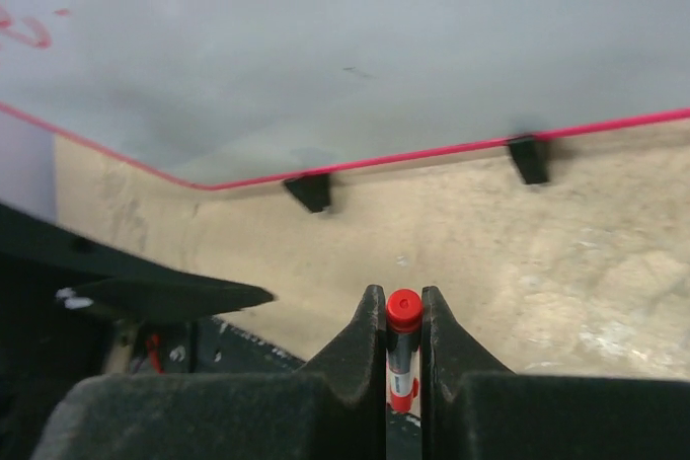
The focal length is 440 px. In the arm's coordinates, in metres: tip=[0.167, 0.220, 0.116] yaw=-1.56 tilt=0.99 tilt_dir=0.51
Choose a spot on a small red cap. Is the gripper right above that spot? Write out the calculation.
Small red cap: pixel (403, 301)
Going straight down, the gripper lands at: (522, 300)
Offset right in the picture ≈ 0.017 m, ignoring height (the point only appears left of the landing spot because of the viewpoint)
Offset up in the picture ≈ 0.012 m
Picture right, in the arm's axes = (cos(yaw), sin(yaw)) = (cos(-1.56), sin(-1.56)) = (0.011, -1.000)
Picture up, in the arm's axes = (-sin(yaw), cos(yaw)) = (1.000, 0.011)
Move = offset right × picture right + offset up × picture up = 0.017 × (0.011, -1.000) + 0.012 × (1.000, 0.011) = (0.012, -0.017) m
New position = tip + move = (0.167, 0.220) + (0.012, -0.017) = (0.179, 0.203) m
Distance to move = √(0.012² + (-0.017)²) = 0.021 m
Lined up (within 0.02 m)? 0.021 ≥ 0.02, so no
